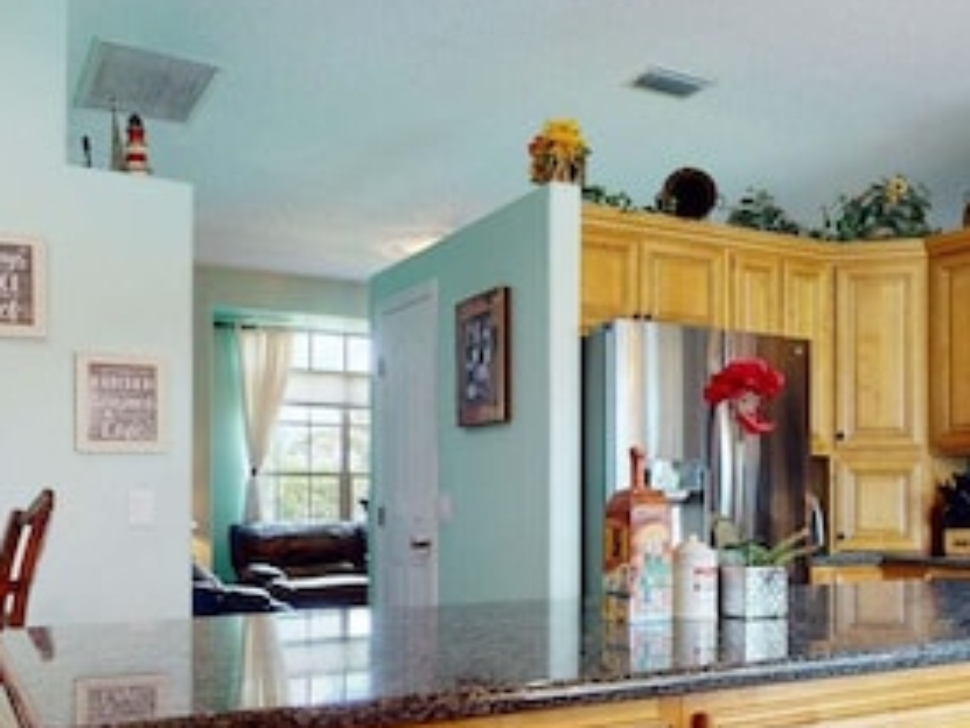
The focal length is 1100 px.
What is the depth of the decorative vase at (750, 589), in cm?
195.7
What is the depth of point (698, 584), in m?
1.928
